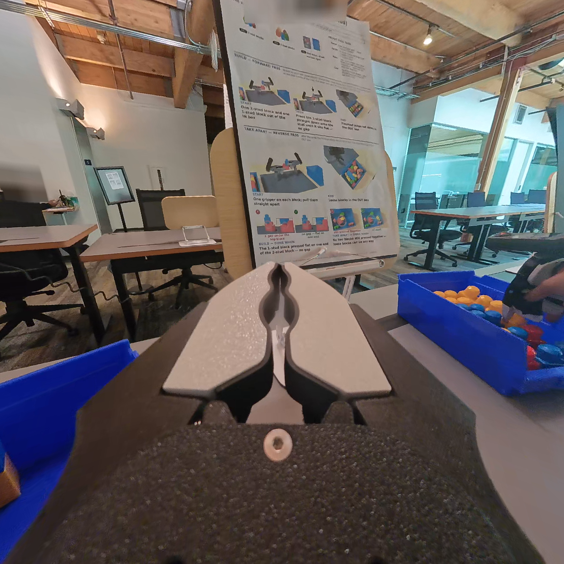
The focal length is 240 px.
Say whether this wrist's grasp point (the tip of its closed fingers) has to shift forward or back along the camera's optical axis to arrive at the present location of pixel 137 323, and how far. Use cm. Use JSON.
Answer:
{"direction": "forward", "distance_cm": 174.7}

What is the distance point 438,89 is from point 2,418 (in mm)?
7150

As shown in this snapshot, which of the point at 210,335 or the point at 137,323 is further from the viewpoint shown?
the point at 137,323

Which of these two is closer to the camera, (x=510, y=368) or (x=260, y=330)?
(x=260, y=330)

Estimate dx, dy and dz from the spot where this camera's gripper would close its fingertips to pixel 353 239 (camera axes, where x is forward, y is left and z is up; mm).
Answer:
(268, -126, 65)

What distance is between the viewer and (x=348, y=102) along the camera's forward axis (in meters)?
0.41

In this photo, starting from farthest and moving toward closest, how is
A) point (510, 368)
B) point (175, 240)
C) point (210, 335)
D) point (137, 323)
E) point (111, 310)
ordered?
point (111, 310)
point (137, 323)
point (175, 240)
point (510, 368)
point (210, 335)

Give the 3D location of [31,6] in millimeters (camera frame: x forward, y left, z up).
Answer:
(2639, 2790, 3071)

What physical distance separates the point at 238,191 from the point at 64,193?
4344 millimetres

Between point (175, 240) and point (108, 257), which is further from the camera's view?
point (175, 240)

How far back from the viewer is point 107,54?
4310mm

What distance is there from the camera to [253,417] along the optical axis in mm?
320

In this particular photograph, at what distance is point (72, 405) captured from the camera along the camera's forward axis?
0.920ft

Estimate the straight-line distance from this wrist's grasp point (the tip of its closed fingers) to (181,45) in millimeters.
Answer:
4631

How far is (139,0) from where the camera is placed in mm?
3103

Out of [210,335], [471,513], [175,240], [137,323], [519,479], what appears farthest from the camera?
[137,323]

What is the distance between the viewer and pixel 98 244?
153.2 centimetres

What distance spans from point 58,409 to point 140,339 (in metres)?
1.63

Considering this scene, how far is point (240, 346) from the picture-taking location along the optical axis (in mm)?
76

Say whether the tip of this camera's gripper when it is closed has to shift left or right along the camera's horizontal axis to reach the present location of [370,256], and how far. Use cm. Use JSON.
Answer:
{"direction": "right", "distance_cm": 15.9}

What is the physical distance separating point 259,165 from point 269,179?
0.02 m

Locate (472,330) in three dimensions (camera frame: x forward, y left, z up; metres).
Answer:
(0.385, -0.310, -0.080)

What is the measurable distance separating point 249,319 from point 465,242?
5735mm

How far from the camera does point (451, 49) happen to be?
4.33m

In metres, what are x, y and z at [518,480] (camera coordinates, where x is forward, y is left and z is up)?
(0.252, -0.251, -0.211)

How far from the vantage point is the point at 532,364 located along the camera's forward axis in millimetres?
363

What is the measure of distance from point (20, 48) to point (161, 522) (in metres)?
5.01
